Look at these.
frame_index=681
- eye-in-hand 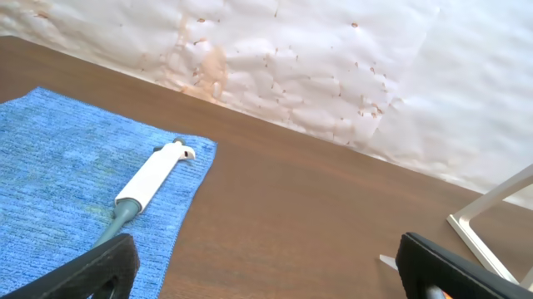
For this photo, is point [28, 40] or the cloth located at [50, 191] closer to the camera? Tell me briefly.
The nearer one is the cloth located at [50, 191].
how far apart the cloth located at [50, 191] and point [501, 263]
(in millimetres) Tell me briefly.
Estimated: 625 mm.
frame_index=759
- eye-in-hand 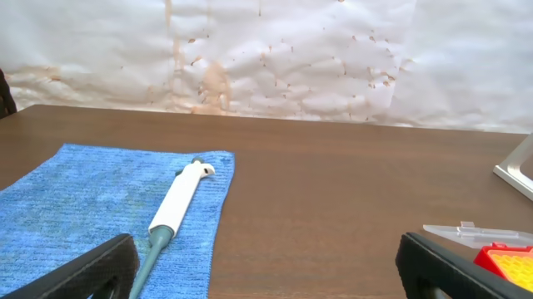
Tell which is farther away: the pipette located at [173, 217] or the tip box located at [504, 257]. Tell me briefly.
The pipette is farther.
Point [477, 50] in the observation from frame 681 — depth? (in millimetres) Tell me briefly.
Somewhere near 545 mm.
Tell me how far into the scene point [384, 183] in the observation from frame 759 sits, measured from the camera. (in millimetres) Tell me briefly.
424 mm, roughly.
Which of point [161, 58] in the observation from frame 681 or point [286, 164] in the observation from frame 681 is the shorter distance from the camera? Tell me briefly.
Point [286, 164] in the observation from frame 681 is nearer.
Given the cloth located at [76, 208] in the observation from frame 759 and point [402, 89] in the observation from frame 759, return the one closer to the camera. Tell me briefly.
The cloth located at [76, 208] in the observation from frame 759, I think.
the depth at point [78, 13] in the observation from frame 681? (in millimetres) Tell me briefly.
I'd say 537 mm.
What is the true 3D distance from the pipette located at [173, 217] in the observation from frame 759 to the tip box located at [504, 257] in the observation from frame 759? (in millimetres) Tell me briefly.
approx 324 mm
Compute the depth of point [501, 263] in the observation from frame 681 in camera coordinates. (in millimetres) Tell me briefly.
418 mm, roughly.
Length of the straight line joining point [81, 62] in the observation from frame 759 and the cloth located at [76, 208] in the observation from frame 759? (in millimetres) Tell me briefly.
It's about 388 mm.
